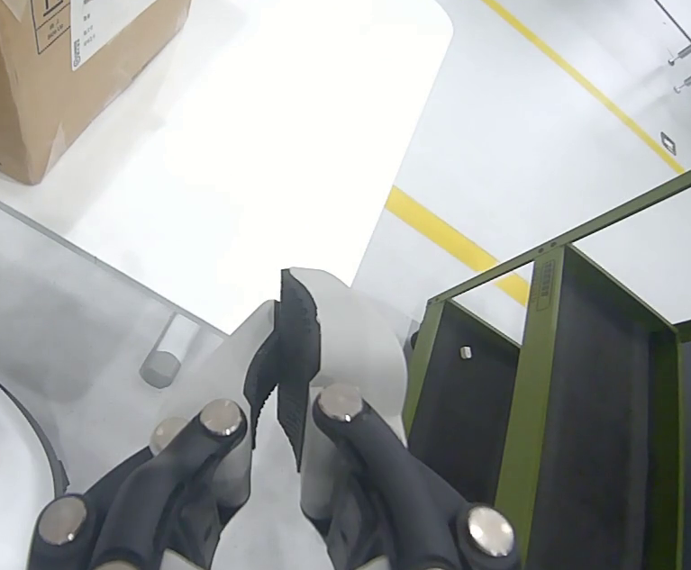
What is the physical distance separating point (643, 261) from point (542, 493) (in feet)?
5.357

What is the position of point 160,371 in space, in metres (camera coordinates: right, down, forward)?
(-0.376, 0.174, 0.818)

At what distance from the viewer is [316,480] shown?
0.290 feet

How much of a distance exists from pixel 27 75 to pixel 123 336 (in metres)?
0.725

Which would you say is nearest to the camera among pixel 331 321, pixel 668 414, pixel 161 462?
pixel 161 462

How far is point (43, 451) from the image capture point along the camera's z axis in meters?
0.509

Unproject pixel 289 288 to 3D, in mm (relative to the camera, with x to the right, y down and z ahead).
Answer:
(-17, 1, 121)

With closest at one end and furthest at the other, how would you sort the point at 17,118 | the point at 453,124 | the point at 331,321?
the point at 331,321 → the point at 17,118 → the point at 453,124

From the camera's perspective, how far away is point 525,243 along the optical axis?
1588mm

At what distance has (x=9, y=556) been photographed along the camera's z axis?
16.60 inches

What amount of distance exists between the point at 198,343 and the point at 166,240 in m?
0.616

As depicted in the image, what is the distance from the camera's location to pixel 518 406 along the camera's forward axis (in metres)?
0.702

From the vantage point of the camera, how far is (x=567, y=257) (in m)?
0.838

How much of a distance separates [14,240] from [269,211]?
742 millimetres

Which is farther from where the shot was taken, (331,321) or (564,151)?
(564,151)

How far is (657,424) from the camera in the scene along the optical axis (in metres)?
0.858

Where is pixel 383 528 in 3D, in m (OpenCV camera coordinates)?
(0.006, 0.040, 0.069)

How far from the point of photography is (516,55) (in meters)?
2.016

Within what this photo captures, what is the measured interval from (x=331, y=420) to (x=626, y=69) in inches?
123.76

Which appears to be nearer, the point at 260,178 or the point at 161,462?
the point at 161,462

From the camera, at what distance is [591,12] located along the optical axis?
260.2 cm

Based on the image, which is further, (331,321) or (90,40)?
(90,40)

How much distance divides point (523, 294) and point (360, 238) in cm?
120.9
